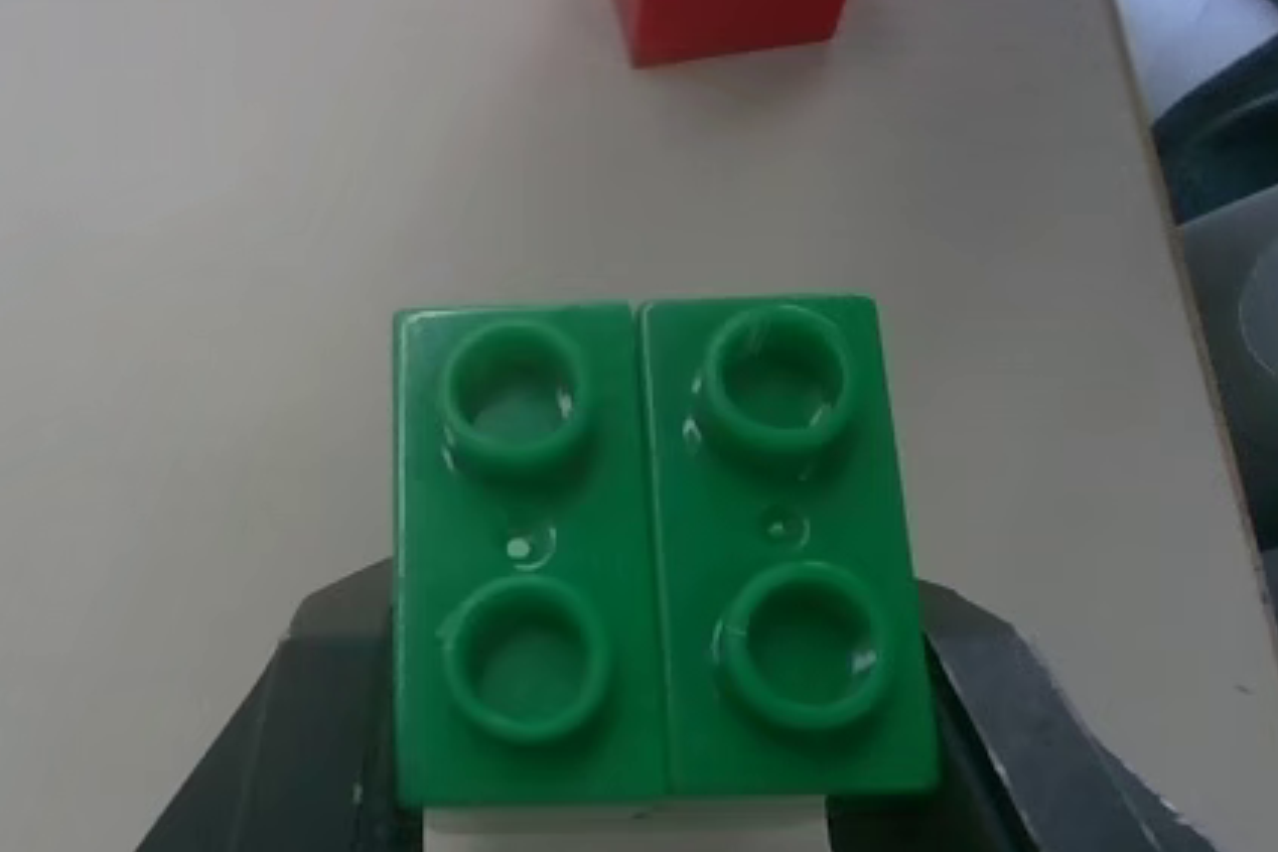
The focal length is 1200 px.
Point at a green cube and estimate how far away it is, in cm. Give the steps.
Position in the image: (527, 593)
Opposite edges: (518, 308), (532, 806)
Span in the image = sqrt((532 - 518)^2 + (806 - 308)^2) = 498 px
Real span: about 3.3 cm
Depth = focal length * real span / span in the image = 1200 * 3.3 / 498 = 8.0 cm
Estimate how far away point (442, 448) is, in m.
0.080
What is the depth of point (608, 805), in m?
0.073
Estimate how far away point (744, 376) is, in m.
0.081
